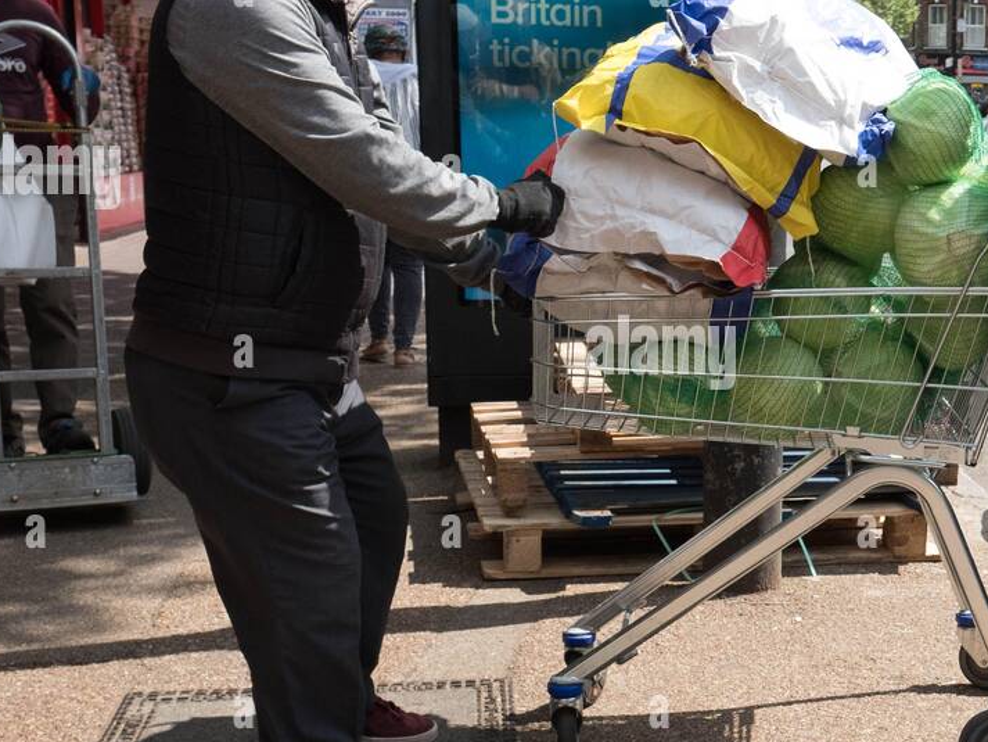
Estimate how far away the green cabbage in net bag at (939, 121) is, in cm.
357.4
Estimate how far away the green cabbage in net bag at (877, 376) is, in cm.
364.5
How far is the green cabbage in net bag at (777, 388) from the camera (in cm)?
362.9
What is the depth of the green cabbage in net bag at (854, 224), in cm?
362.7
